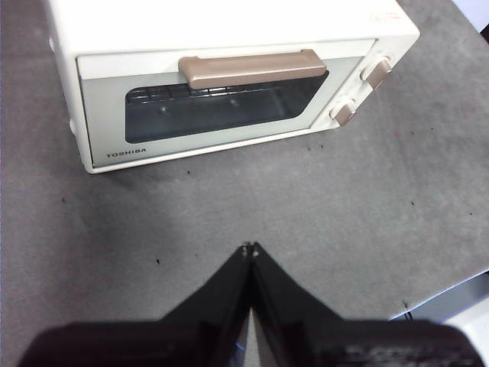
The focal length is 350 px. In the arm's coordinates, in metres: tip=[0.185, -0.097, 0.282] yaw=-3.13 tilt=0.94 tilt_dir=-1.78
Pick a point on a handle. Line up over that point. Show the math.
Handle: at (218, 72)
Going straight down, the gripper lands at: (173, 352)
Gap right in the picture: about -0.007 m (measured parallel to the ground, though from here the point appears right of the landing spot)
Gap up in the picture: about 0.177 m
Picture right, in the arm's axes = (cos(yaw), sin(yaw)) = (cos(-3.13), sin(-3.13)) = (-1.000, -0.012)
Picture up, in the arm's axes = (-sin(yaw), cos(yaw)) = (0.012, -1.000)
Move = gap right * picture right + gap up * picture up = -0.007 * (-1.000, -0.012) + 0.177 * (0.012, -1.000) = (0.009, -0.177) m
Target = tip + move = (0.185, -0.097) + (0.009, -0.177) = (0.194, -0.274) m
Length of the move = sqrt(0.009^2 + (-0.177)^2) = 0.177 m
Lined up already (within 0.02 m)? 0.177 >= 0.02, so no
